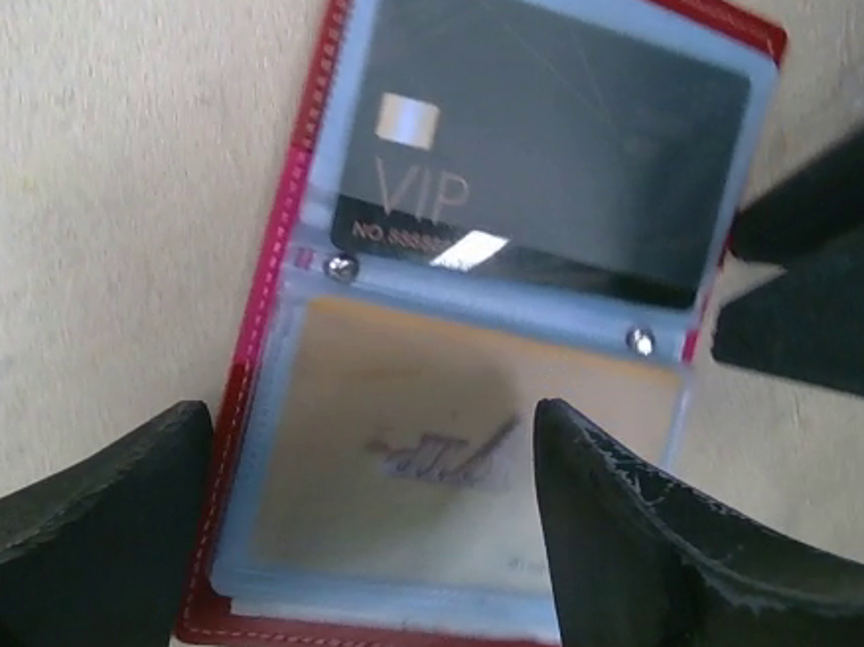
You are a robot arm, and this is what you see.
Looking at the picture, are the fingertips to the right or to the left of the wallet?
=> Left.
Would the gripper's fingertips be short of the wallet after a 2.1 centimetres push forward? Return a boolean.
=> True
